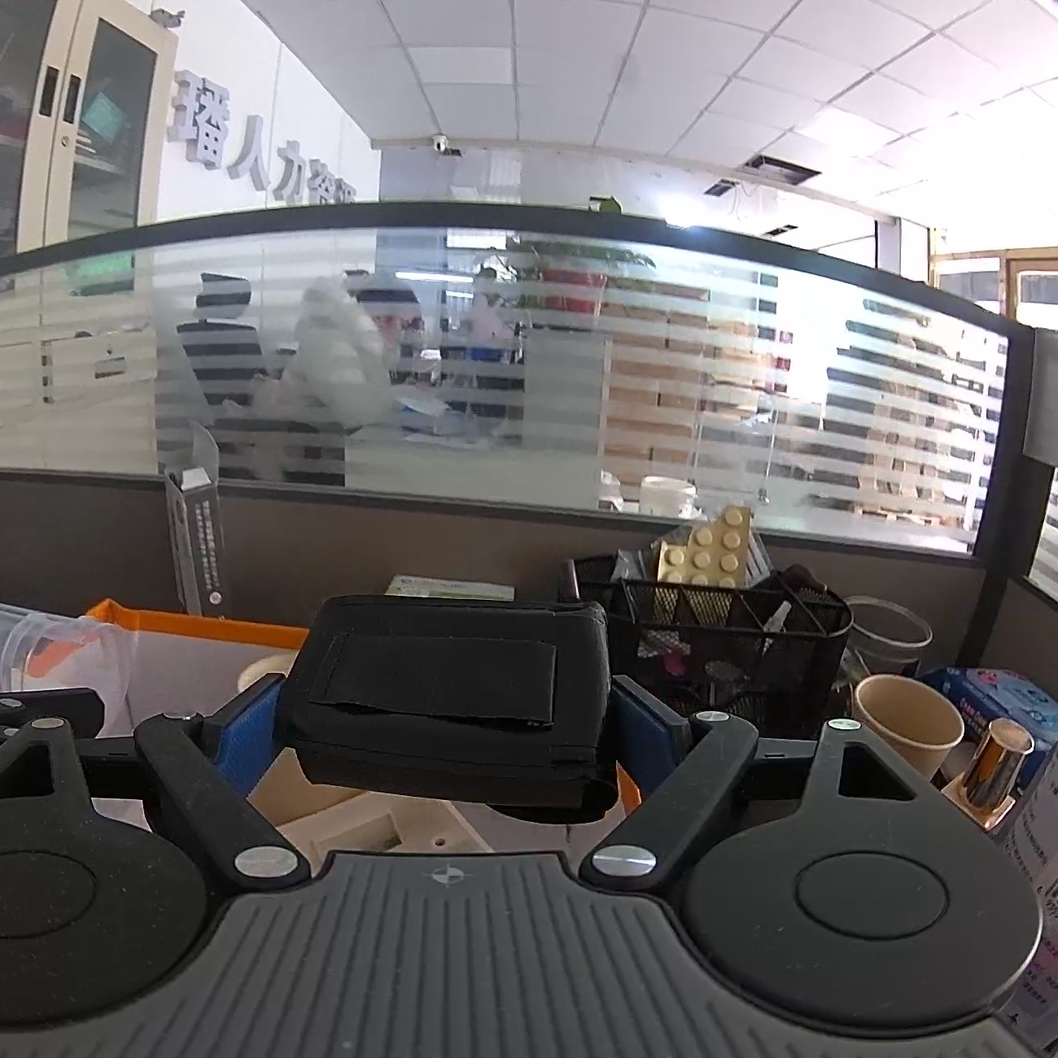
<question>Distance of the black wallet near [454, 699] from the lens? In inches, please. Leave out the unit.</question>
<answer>4.8</answer>
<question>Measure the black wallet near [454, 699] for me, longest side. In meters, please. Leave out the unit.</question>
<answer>0.068</answer>
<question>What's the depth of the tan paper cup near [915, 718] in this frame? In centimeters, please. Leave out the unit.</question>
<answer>27.0</answer>
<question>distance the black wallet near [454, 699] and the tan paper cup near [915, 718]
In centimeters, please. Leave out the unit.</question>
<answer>32.5</answer>
